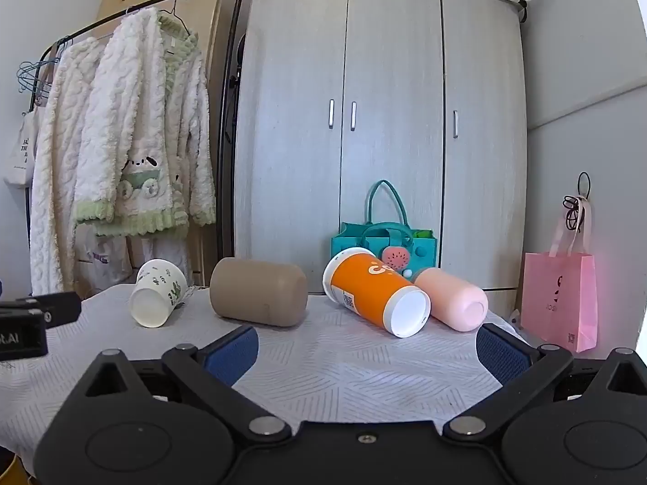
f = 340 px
Input: Estimate the true distance between the pink bag @ <560, 288> and the grey wardrobe @ <352, 96>.
Output: ~87 cm
Input: Planning a pinch grasp on the pink cup @ <459, 304>: how wide is it?
Output: ~6 cm
Input: How wide is the orange cup @ <357, 279>, for grasping purposes?
Output: ~7 cm
Input: which of the pink bag @ <560, 288> and the grey patterned cloth @ <337, 368> does the camera see from farther away
Output: the pink bag
Input: What depth would a depth sensor at the camera report for the teal bag @ <373, 236>?
Output: ~97 cm
